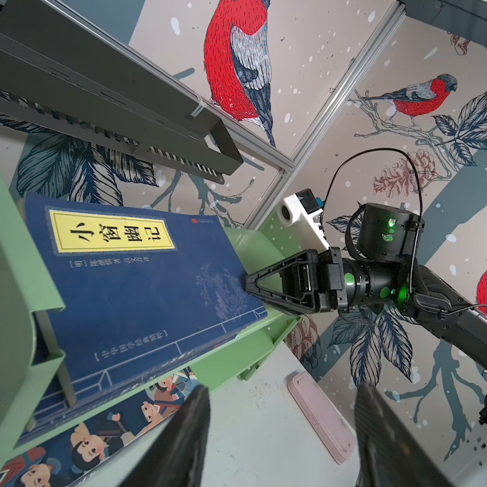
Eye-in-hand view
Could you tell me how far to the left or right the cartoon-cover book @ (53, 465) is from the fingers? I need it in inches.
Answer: left by 7.6 inches
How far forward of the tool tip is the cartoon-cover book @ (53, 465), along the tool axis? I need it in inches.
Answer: 2.7 inches
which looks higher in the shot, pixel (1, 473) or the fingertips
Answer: the fingertips
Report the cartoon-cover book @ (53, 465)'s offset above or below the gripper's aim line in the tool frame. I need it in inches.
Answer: down by 7.1 inches
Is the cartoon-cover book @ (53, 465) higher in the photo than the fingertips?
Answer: no
